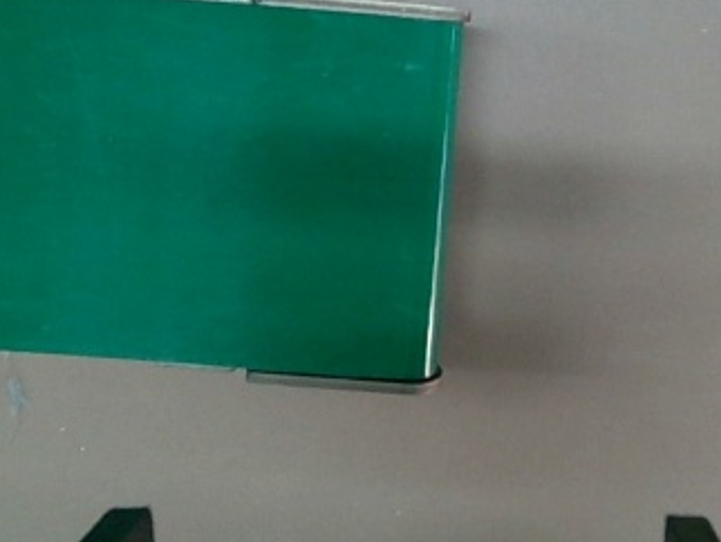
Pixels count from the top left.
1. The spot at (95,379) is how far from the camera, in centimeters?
46.7 cm
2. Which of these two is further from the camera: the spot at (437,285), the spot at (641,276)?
the spot at (641,276)
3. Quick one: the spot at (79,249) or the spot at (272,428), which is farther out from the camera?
the spot at (272,428)
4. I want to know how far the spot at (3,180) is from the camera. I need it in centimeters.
36.1 cm
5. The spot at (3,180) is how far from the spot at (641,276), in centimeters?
28.7 cm
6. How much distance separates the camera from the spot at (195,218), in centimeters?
35.8 cm
